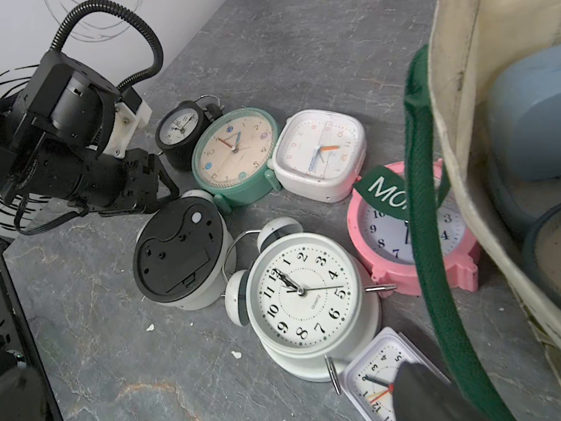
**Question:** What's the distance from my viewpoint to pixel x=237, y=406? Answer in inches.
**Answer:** 14.5 inches

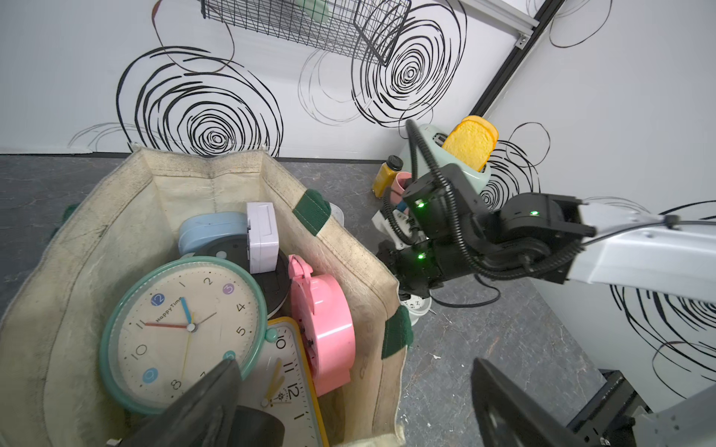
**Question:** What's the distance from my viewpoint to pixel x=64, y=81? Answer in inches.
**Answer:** 16.6 inches

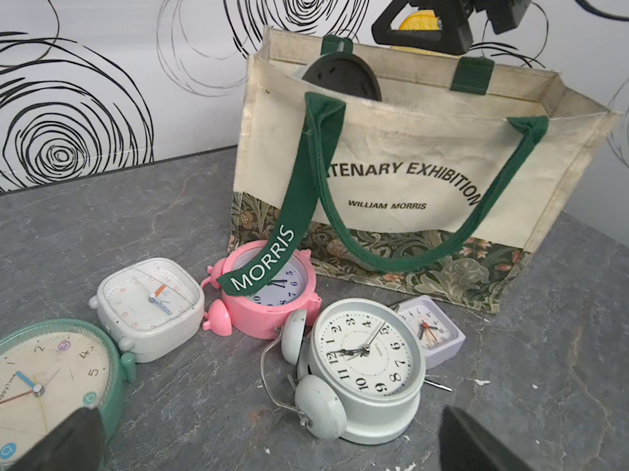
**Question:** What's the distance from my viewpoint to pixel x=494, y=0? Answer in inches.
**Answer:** 10.2 inches

